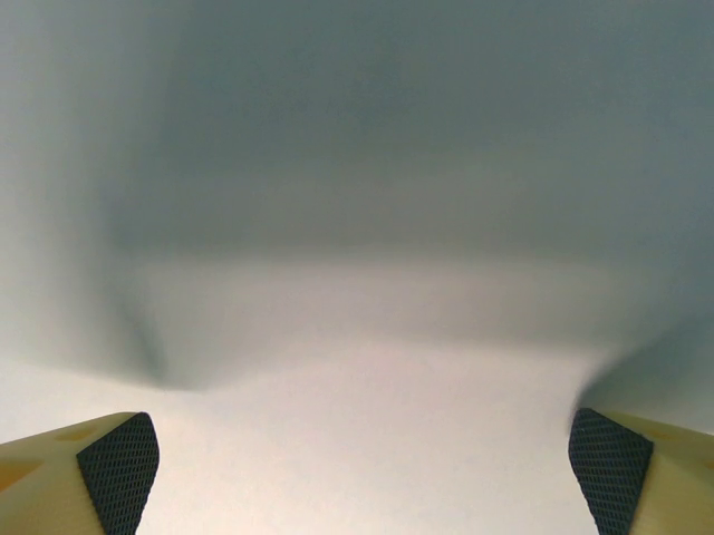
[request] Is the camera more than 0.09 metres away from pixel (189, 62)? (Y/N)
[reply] N.
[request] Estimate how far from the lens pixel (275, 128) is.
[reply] Roughly 0.075 metres from the viewpoint.
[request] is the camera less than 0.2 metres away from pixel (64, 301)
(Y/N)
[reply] Y.
